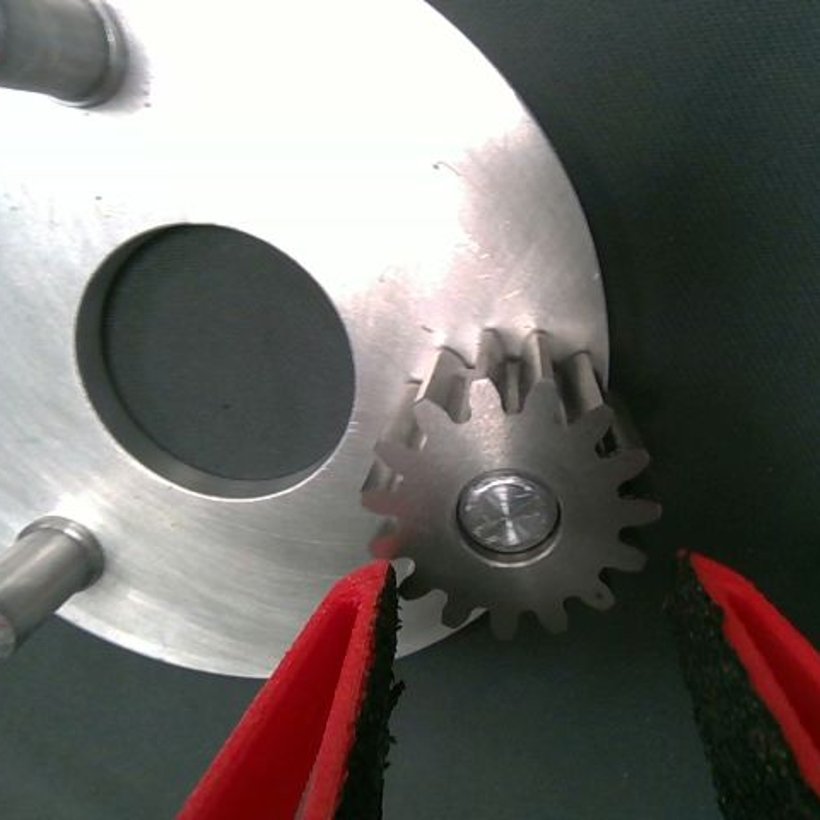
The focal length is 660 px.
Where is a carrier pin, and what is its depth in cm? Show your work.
Pixel: (508, 511)
Edge pixels: (456, 513), (559, 513)
Span in the image = 559 − 456 = 103 px
Actual span ≈ 1.4 cm
Depth = focal length × actual span ÷ span in the image = 660 × 1.4 ÷ 103 = 9.0 cm
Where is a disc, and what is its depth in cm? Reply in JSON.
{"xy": [352, 154], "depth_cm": 10.0}
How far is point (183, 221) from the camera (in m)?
0.10
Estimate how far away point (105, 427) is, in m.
0.12
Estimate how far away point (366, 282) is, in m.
0.11
